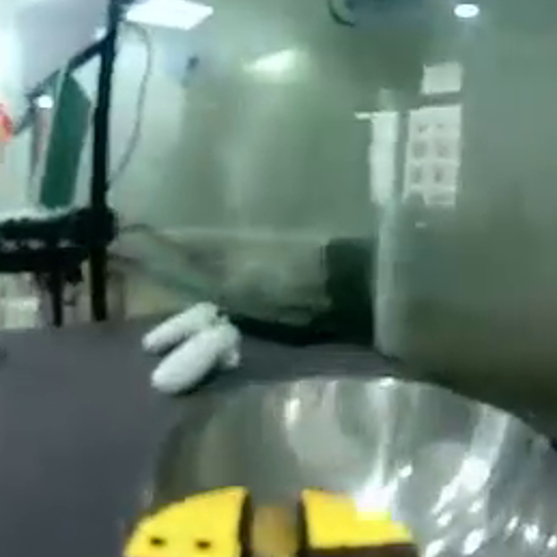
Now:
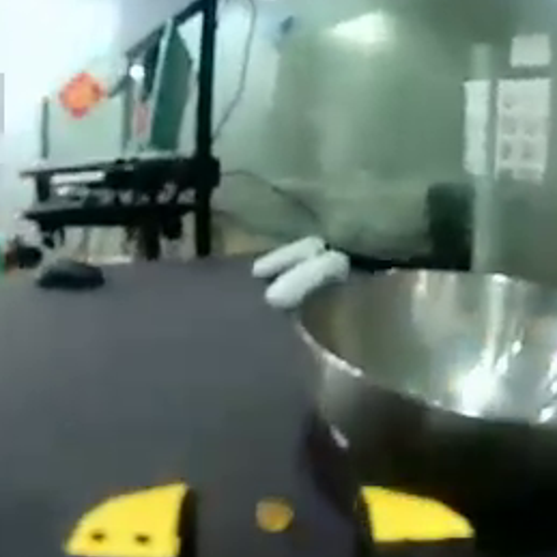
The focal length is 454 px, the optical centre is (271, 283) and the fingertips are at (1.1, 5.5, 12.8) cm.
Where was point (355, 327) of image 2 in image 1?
[226, 446]
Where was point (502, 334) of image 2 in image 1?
[390, 445]
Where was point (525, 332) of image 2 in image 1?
[416, 456]
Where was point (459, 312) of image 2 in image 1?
[341, 429]
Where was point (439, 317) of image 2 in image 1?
[318, 433]
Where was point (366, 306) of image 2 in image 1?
[237, 424]
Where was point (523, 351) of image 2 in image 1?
[415, 476]
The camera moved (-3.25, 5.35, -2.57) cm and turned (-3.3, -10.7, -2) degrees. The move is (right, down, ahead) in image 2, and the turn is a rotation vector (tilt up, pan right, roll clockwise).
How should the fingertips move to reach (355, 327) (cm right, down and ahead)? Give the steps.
Match in image 1: (226, 446)
Lens distortion: too large to triangulate
Estimated depth ≈ 26.9 cm
Right of the camera ≈ 5.1 cm
Down from the camera ≈ 2.7 cm
From the fingertips = (right, down, depth) − fingertips = (5.1, 2.7, 26.9) − (1.1, 5.5, 12.8) = (4.0, -2.8, 14.1) cm
Between the fingers? no
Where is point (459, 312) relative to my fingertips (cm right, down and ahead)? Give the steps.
Match in image 1: (341, 429)
Lens distortion: large, but it mostly cancels out here
Without the rotation = (341, 429) rotated by (3.3, 10.7, 2) degrees = (424, 411)
Shift in y = 411 − 312 = 99 px
Pixels from centre = 411 − 283 = 128 px
Depth = (focal length × move down − pixels from centre × move ahead) ÷ shift = (454 × 5.35 − 128 × (-2.57)) ÷ 99 = (2428.9 − (-328.96)) ÷ 99 = 2757.86 ÷ 99 = 27.9 cm
Right of the camera ≈ 12.3 cm
Down from the camera ≈ 1.9 cm
From the fingertips = (right, down, depth) − fingertips = (12.3, 1.9, 27.9) − (1.1, 5.5, 12.8) = (11.2, -3.6, 15.1) cm
Between the fingers? no
